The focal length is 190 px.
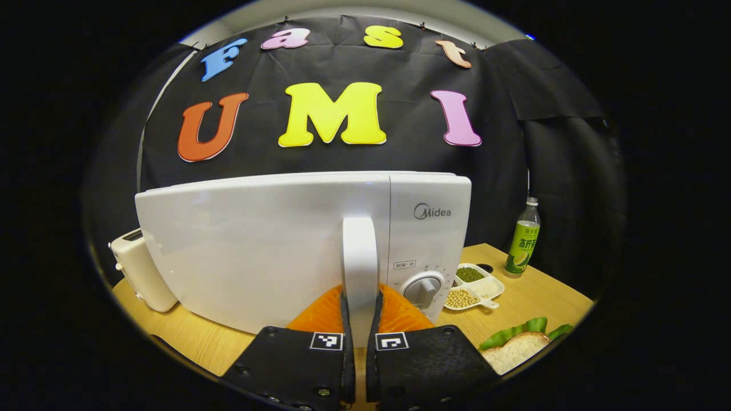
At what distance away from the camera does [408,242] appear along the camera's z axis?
0.456 feet

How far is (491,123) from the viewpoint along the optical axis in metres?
0.527

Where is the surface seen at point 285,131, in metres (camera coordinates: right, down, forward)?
(-0.239, -0.272, 0.483)

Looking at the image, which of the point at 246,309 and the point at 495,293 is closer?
the point at 246,309

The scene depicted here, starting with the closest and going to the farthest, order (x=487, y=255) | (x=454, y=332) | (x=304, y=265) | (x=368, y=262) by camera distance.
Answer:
(x=454, y=332)
(x=368, y=262)
(x=304, y=265)
(x=487, y=255)

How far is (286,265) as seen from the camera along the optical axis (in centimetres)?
13.1

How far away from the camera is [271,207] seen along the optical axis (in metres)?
0.121

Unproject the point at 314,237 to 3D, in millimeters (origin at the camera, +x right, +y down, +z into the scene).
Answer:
(-36, 24, 130)

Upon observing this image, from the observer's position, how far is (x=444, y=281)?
147 millimetres

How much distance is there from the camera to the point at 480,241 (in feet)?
1.934

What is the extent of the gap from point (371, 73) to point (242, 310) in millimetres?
779

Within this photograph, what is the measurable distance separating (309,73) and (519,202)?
1028mm

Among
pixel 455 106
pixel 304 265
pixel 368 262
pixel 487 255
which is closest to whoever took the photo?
pixel 368 262

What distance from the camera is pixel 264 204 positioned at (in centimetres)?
12.0

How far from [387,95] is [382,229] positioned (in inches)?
23.01

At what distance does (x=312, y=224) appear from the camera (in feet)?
0.420

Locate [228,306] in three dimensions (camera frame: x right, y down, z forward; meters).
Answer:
(-0.153, 0.126, 0.134)

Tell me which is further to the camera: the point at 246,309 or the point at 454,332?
the point at 246,309

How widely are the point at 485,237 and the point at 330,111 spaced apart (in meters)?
0.757

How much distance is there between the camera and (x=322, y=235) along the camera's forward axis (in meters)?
0.130

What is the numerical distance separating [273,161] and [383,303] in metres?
0.530

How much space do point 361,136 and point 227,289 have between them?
1.753 feet

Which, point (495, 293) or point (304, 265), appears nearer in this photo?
point (304, 265)
